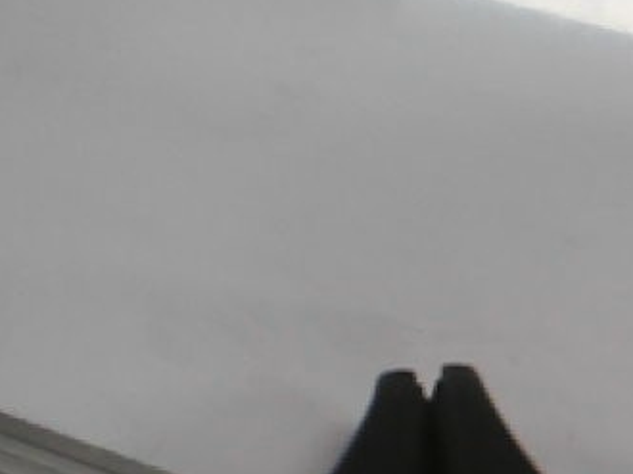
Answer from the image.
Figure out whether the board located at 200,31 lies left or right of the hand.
left

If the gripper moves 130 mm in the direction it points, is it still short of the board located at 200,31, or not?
nope

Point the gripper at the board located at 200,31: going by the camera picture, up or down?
up

